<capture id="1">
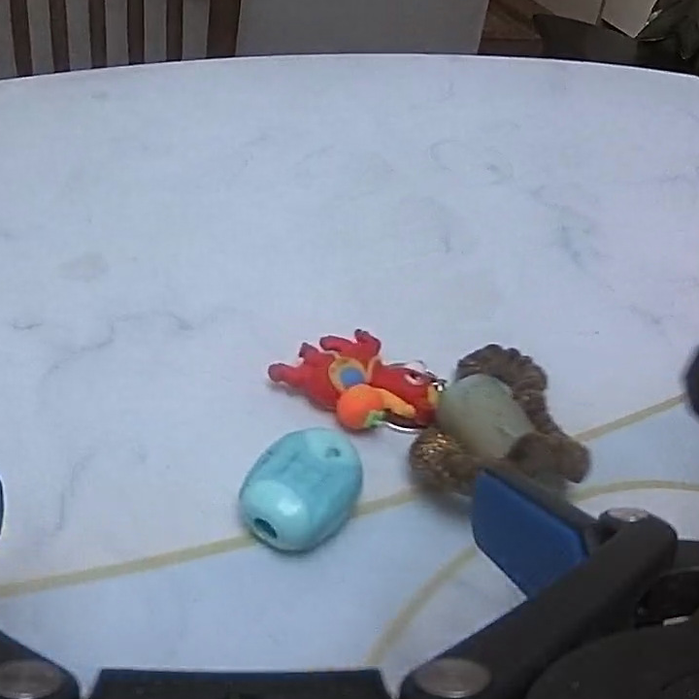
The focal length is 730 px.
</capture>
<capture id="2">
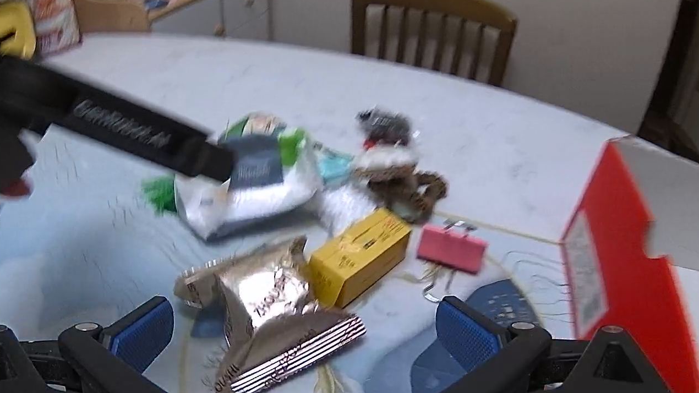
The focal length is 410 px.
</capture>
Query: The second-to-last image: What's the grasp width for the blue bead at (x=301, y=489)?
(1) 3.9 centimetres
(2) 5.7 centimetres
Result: 1
